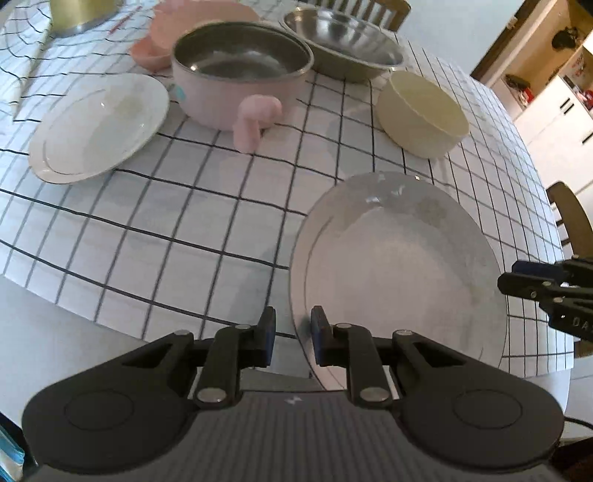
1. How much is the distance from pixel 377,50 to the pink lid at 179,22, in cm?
30.3
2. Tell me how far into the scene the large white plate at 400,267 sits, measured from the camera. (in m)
0.203
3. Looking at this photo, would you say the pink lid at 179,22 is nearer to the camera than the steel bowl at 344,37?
yes
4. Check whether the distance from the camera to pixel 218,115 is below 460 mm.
yes
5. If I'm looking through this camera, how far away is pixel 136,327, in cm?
15.8
